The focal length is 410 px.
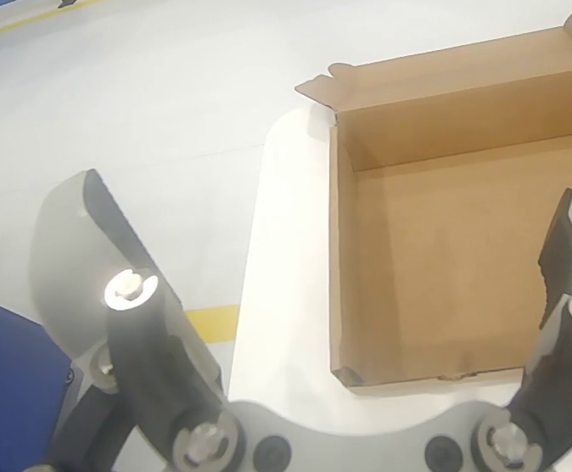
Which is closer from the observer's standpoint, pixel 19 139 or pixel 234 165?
pixel 234 165

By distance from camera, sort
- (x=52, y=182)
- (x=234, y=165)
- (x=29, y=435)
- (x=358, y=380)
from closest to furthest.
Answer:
(x=358, y=380) < (x=29, y=435) < (x=234, y=165) < (x=52, y=182)

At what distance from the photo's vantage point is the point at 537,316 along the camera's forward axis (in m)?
0.279

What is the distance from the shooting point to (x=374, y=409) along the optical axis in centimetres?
29.7

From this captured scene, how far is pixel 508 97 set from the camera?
32.6 centimetres

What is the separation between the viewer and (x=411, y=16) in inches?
67.43

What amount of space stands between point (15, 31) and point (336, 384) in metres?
3.836

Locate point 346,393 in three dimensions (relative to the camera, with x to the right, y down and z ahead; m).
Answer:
(0.044, 0.114, 0.307)

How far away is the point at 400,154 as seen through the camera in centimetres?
38.4

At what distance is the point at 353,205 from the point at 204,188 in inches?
50.68

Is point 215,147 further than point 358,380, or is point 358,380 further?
point 215,147

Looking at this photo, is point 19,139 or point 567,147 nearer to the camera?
point 567,147

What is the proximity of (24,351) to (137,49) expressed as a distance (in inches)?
72.43

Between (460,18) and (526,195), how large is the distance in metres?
1.668

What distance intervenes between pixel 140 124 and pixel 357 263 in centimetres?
183.8

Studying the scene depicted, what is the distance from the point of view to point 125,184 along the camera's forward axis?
1.757m

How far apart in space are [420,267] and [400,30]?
5.597 ft

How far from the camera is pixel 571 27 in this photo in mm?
461

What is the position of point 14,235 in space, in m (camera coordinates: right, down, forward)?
(-1.088, -0.008, 1.829)

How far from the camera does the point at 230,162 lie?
1617 millimetres

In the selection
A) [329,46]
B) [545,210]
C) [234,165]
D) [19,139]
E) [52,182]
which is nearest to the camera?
[545,210]

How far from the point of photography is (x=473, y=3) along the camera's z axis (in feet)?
5.309

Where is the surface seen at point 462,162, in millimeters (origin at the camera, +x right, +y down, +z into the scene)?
(170, -69, 367)
